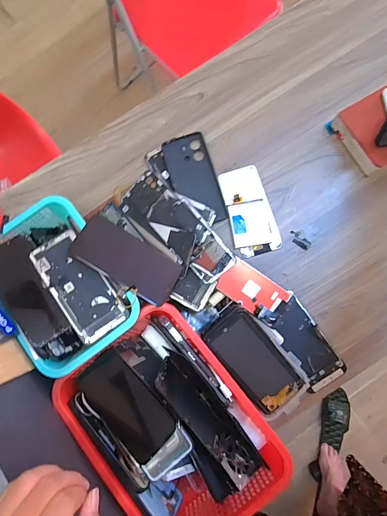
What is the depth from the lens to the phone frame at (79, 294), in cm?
47.9
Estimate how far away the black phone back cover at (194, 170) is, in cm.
59.7
